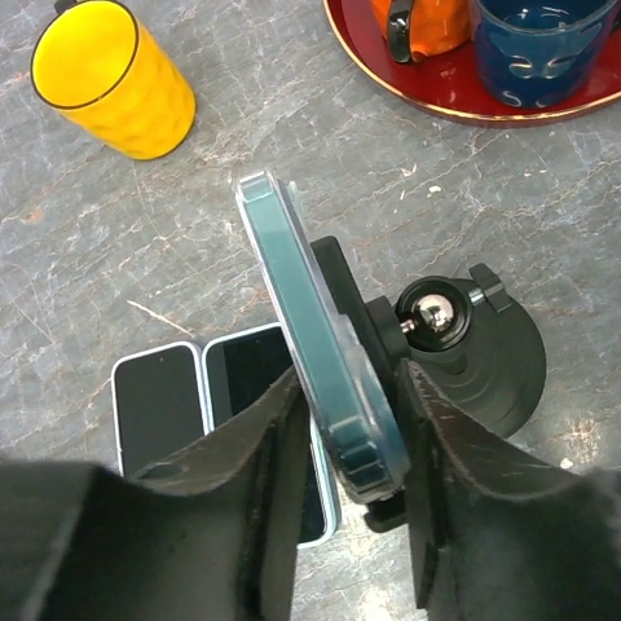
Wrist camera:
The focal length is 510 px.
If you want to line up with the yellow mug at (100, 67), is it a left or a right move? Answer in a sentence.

To line up with the yellow mug at (100, 67), the gripper must shift left.

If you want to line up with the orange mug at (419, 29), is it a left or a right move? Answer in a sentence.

To line up with the orange mug at (419, 29), the gripper must shift right.

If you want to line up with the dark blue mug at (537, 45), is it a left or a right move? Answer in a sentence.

To line up with the dark blue mug at (537, 45), the gripper must shift right.

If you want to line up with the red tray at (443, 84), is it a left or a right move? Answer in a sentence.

To line up with the red tray at (443, 84), the gripper must shift right.

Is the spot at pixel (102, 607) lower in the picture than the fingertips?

Yes.

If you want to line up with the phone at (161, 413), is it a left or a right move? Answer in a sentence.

To line up with the phone at (161, 413), the gripper must shift left.

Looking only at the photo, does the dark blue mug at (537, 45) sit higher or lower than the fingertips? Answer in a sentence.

In the photo, the dark blue mug at (537, 45) appears higher than the fingertips.

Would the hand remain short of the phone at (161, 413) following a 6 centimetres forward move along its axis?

yes

